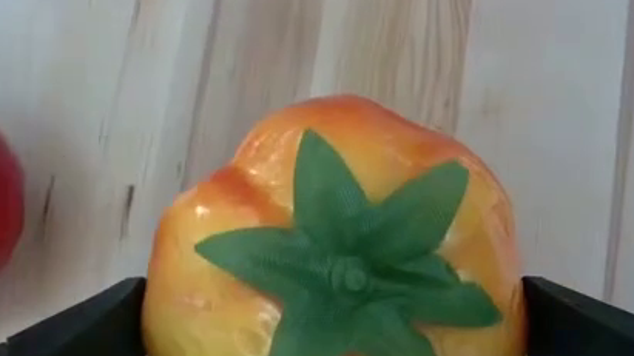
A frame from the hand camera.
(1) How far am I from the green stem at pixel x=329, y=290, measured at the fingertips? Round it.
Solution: Around 4 centimetres, I'd say.
